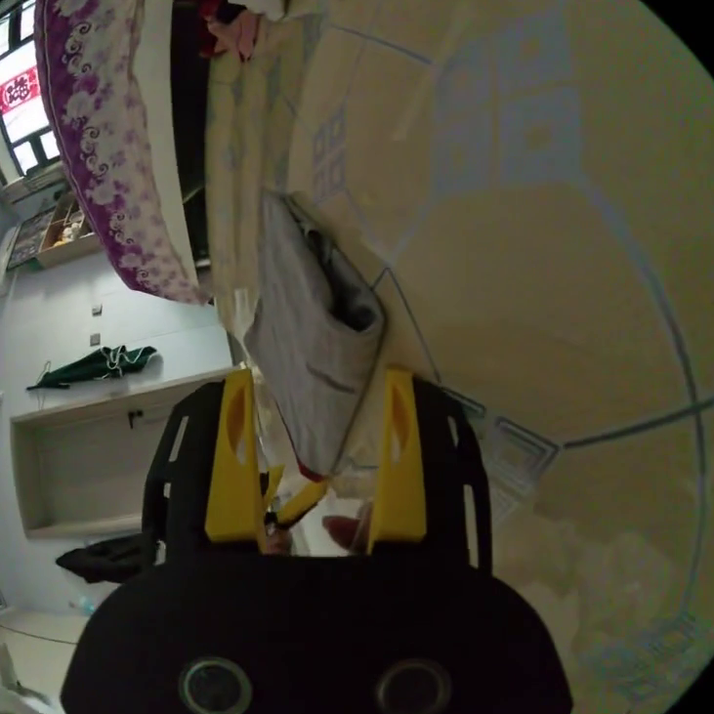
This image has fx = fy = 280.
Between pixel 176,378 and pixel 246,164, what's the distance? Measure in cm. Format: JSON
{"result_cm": 186.6}
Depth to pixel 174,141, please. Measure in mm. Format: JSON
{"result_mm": 499}
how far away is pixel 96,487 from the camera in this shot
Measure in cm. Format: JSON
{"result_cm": 143.3}
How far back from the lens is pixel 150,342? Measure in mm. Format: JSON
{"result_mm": 1827}
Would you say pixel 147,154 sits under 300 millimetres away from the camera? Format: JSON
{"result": false}
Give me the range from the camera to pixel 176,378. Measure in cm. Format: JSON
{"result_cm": 181.3}
